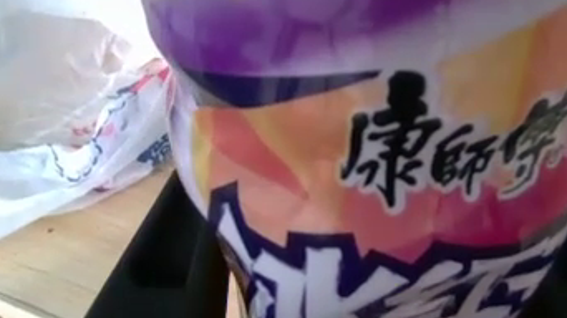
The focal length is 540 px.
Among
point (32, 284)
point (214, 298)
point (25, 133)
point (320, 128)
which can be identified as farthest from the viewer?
point (25, 133)

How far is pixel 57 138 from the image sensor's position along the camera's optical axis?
46.3 cm

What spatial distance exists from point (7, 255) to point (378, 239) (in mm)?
352

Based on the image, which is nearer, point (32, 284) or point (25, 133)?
point (32, 284)

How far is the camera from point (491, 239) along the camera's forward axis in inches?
2.70

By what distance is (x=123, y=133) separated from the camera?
0.374 metres

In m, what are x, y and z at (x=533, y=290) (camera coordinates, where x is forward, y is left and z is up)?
(0.077, -0.036, -0.019)

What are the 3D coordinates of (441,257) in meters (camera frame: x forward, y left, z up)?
(0.069, -0.020, -0.013)

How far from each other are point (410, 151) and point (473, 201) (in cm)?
1.1

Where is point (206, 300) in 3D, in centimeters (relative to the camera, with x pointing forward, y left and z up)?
(8.1, 1.1, -2.1)

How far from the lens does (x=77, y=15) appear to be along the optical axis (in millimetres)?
534

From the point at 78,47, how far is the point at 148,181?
0.245m

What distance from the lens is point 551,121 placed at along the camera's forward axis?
6.2 cm

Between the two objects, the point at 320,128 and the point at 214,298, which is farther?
the point at 214,298

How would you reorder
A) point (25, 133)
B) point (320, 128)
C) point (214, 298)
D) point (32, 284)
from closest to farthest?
point (320, 128), point (214, 298), point (32, 284), point (25, 133)

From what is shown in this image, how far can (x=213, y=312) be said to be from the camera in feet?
0.277

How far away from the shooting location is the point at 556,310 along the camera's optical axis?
0.074m

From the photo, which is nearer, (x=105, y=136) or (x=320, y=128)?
(x=320, y=128)

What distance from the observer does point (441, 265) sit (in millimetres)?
70

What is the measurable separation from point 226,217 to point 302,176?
15 mm

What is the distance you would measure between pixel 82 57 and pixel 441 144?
1.872ft

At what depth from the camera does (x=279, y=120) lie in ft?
0.205

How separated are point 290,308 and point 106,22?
51.6 cm
